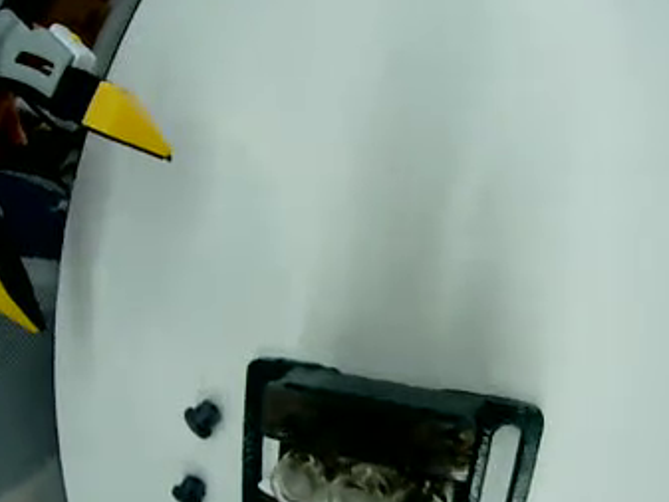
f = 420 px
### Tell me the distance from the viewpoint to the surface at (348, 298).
18.9 cm from the camera.

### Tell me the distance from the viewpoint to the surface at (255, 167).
21.5 cm from the camera.

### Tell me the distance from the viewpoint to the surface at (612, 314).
15.0 cm from the camera.

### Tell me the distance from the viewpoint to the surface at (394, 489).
12.6 cm from the camera.

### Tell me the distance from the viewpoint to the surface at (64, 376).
25.3 cm from the camera.

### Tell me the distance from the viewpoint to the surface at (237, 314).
20.6 cm from the camera.

